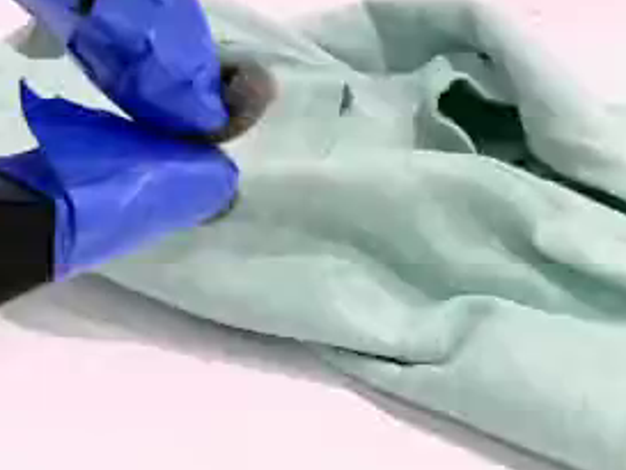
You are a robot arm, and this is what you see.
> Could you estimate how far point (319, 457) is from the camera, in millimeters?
165mm
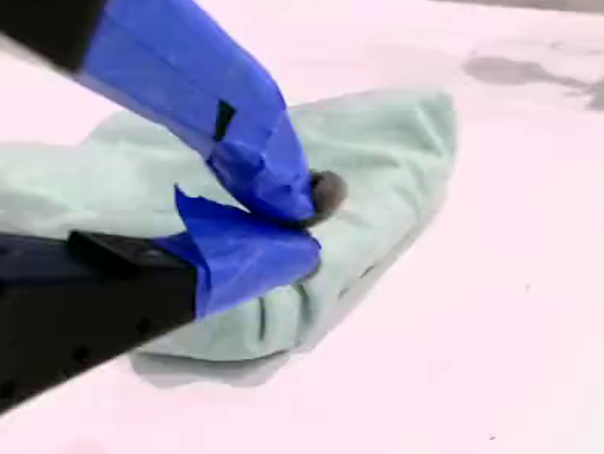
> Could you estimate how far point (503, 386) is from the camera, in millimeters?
174mm
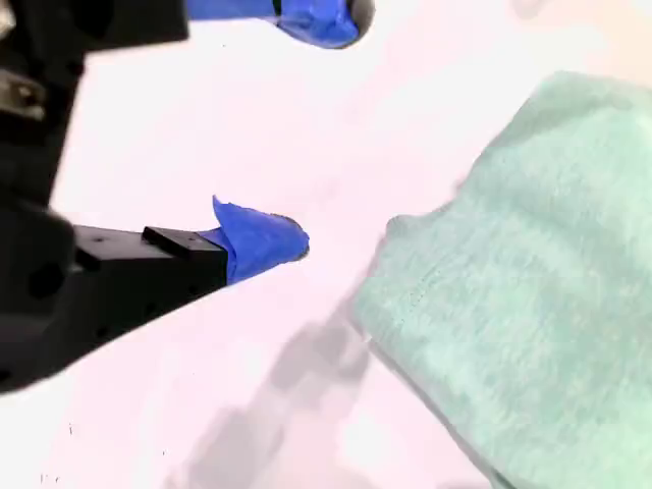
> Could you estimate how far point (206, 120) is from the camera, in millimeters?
355mm
